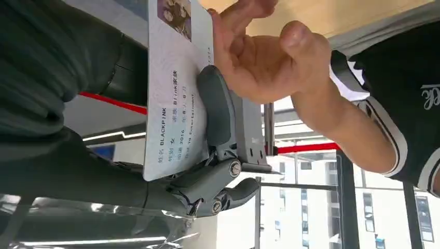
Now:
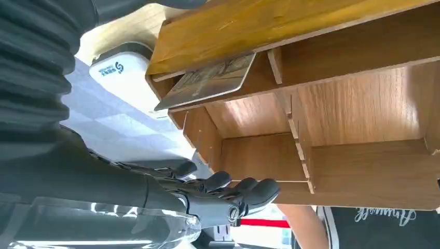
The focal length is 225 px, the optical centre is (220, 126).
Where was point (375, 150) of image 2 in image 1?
out of view
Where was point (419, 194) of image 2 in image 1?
out of view
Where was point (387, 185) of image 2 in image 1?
out of view
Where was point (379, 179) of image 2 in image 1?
out of view
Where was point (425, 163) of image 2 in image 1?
out of view
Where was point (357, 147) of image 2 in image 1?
out of view
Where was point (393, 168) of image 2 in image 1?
out of view
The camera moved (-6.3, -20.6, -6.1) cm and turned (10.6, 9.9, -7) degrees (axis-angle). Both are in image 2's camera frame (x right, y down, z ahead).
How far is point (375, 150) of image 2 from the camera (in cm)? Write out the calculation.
Match in image 1: out of view, so can't triangulate
Depth by eye ≈ 21.3 cm
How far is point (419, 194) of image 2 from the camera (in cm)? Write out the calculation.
Match in image 1: out of view, so can't triangulate
Depth by eye ≈ 18.3 cm
